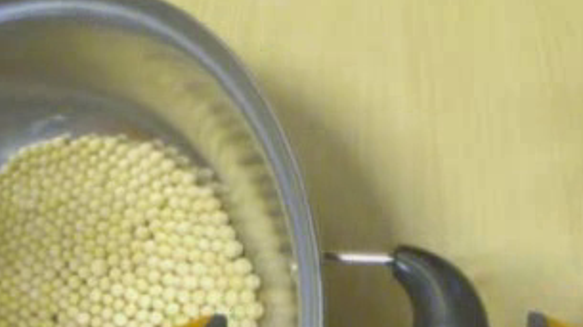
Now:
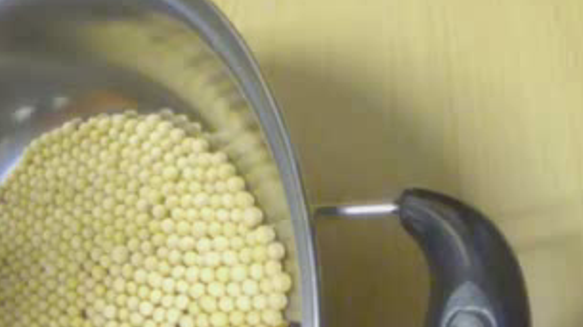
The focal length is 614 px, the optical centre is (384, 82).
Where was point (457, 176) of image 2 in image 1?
[427, 220]
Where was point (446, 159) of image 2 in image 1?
[417, 202]
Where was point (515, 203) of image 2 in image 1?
[480, 250]
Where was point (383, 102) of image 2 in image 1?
[353, 144]
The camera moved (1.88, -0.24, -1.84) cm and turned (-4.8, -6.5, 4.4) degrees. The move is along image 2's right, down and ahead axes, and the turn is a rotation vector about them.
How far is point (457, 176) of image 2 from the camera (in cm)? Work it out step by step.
Same point in image 1: (427, 220)
Lens distortion: too large to triangulate
Estimated depth ~ 25.2 cm
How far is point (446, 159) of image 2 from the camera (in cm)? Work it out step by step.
Same point in image 1: (417, 202)
Lens distortion: too large to triangulate
Estimated depth ~ 25.8 cm
